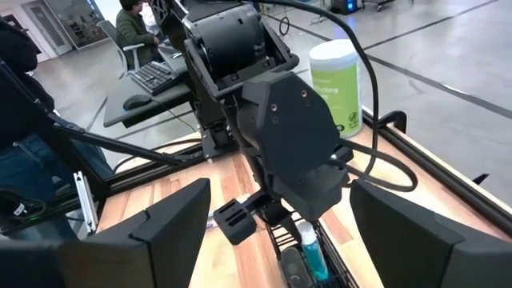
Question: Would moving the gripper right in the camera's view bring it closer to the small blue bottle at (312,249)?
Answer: yes

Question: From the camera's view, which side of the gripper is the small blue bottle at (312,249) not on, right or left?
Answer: left

